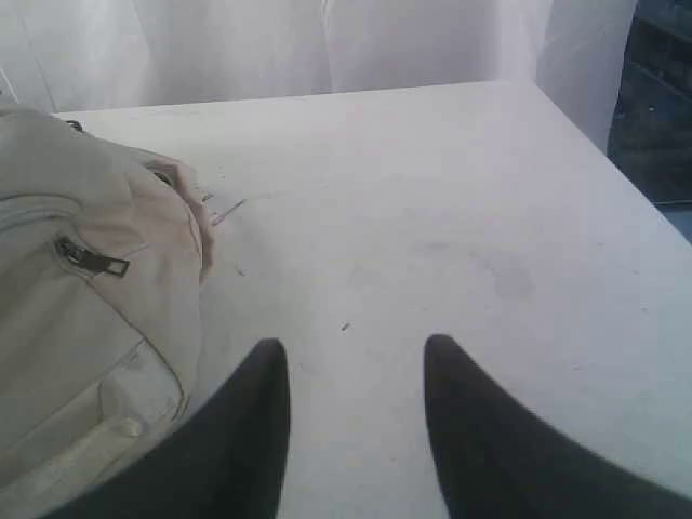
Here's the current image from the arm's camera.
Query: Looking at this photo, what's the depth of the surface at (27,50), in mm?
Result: 736 millimetres
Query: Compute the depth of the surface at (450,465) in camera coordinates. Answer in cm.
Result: 9.7 centimetres
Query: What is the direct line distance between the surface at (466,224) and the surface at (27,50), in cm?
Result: 65.6 centimetres
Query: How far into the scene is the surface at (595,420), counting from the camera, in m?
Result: 0.292 metres
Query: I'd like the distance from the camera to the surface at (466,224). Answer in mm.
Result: 450 millimetres
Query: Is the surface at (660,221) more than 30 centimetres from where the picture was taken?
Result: yep
